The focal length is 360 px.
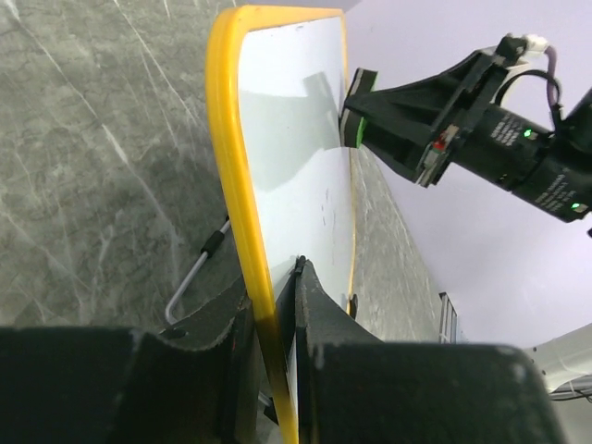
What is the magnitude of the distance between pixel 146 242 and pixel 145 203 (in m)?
0.031

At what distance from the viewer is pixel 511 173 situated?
28.3 cm

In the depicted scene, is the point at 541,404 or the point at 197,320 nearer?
the point at 541,404

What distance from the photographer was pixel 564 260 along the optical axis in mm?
785

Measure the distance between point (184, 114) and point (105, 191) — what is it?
0.413 feet

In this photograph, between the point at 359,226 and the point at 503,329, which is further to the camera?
the point at 503,329

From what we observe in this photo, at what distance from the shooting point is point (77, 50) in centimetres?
26.1

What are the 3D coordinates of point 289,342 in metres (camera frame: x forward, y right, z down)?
(0.119, -0.002, 0.039)

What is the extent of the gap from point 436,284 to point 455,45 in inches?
21.23

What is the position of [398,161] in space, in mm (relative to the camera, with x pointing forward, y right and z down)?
(316, 91, -55)

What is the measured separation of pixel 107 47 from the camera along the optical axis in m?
0.286

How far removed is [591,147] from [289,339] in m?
0.267

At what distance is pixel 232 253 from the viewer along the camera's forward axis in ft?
1.067

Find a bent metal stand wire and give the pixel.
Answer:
(189,276)

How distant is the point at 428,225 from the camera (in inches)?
34.62

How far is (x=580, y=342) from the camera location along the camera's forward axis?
0.498 m

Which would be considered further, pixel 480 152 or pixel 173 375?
pixel 480 152

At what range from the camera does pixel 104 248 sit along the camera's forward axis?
23.0 cm
